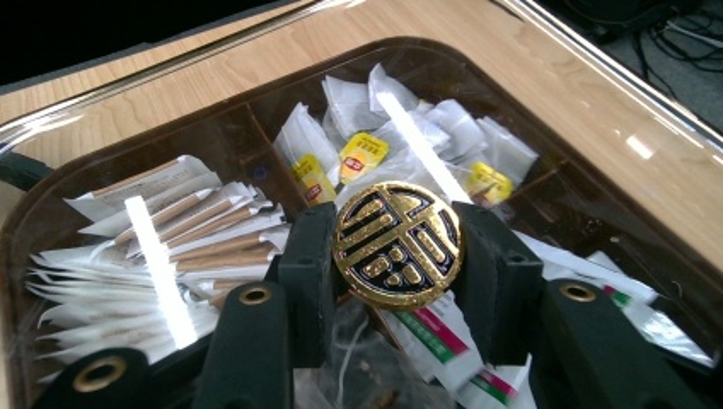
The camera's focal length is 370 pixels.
1. What is the distance between the camera and the round gold knob @ (396, 244)?
3.7 inches
2. What is the distance between the camera and the spot at pixel (582, 135)?
10.8 inches
3. What is the distance between the camera and the spot at pixel (601, 144)?
10.6 inches
4. What is the distance between the camera and the spot at pixel (503, 191)?
7.8 inches
5. What is the distance between the camera and the spot at pixel (154, 276)?
6.5 inches
6. What is the distance between the camera and the spot at pixel (408, 115)?
8.7 inches
7. What depth does the camera see the spot at pixel (502, 155) at?
8.2 inches
8. Estimate the camera's range to the spot at pixel (75, 343).
5.8 inches
